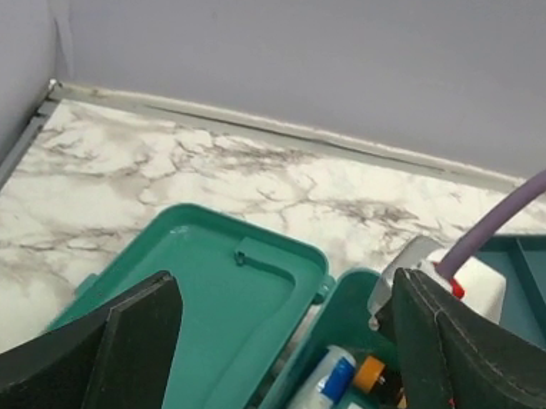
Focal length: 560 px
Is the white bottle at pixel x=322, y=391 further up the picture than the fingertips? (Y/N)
N

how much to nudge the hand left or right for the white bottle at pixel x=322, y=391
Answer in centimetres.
right by 1.6

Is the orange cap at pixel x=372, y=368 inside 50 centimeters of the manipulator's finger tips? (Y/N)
Y

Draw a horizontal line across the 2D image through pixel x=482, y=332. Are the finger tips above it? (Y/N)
Y

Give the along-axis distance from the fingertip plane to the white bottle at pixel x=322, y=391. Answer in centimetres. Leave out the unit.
9.6

